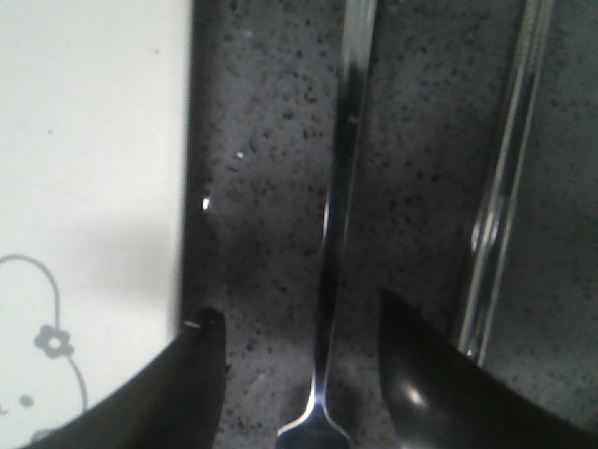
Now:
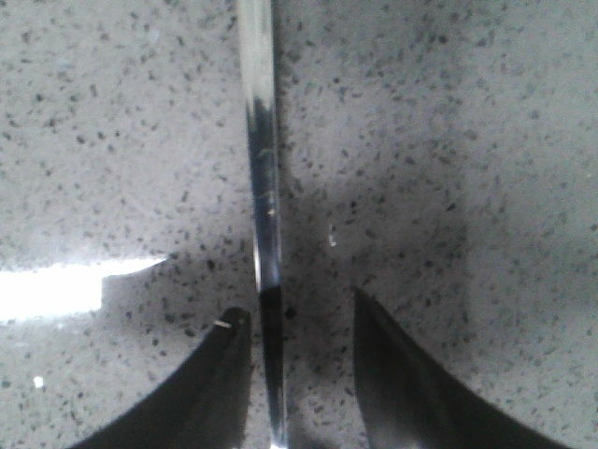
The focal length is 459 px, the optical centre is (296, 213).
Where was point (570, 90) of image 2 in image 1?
out of view
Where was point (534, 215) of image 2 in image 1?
out of view
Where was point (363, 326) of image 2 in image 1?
on the gripper
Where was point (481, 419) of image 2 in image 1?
on the gripper
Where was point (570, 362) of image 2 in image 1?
out of view
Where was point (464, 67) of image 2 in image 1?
out of view
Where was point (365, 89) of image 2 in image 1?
out of view
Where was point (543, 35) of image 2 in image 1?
out of view
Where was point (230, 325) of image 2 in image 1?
on the gripper
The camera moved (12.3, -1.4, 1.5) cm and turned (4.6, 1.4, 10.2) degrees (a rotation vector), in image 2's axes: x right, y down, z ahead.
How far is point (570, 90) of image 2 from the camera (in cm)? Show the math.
Match in image 1: out of view, so can't triangulate
Depth by eye ≈ 13.1 cm
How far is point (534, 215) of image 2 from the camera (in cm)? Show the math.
Match in image 1: out of view, so can't triangulate
Depth by eye ≈ 13.5 cm
